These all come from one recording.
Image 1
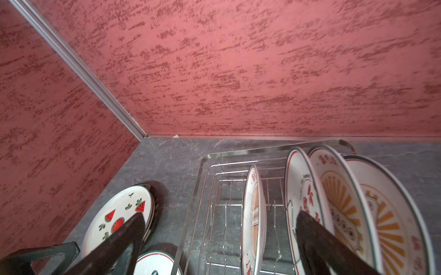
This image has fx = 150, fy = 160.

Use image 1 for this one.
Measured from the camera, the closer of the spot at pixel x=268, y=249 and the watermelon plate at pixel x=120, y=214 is the spot at pixel x=268, y=249.
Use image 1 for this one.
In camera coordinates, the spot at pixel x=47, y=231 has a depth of 0.520 m.
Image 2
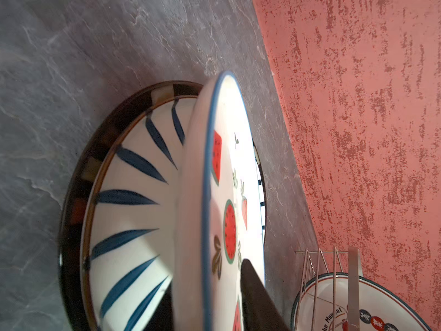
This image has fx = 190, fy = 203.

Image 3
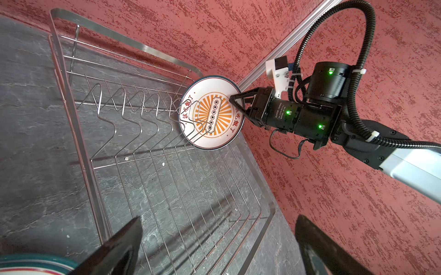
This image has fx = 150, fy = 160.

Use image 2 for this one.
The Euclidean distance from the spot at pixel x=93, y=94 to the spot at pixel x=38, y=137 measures 0.041 m.
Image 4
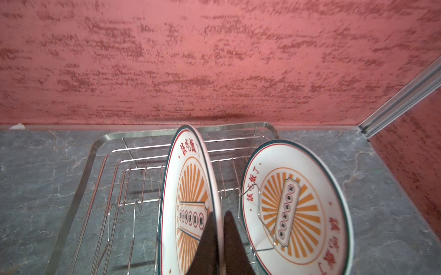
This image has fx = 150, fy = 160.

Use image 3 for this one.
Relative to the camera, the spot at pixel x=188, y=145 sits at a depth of 0.424 m.
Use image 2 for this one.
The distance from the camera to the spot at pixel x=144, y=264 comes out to 0.107 m.
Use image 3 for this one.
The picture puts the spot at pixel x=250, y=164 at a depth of 0.626 m.
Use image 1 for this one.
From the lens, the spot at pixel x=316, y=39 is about 0.295 m away.
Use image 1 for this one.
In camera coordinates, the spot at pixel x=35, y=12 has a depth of 0.478 m.
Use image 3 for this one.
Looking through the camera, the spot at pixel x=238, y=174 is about 0.523 m away.
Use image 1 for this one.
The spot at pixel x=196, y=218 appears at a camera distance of 0.399 m.
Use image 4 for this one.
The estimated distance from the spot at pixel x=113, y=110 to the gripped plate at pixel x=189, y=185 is 0.333 m.
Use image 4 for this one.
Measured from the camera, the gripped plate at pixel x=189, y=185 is 0.161 m away.
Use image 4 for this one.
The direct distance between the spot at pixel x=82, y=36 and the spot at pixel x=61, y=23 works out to 0.026 m.
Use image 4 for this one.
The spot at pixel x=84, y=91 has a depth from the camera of 0.334 m.
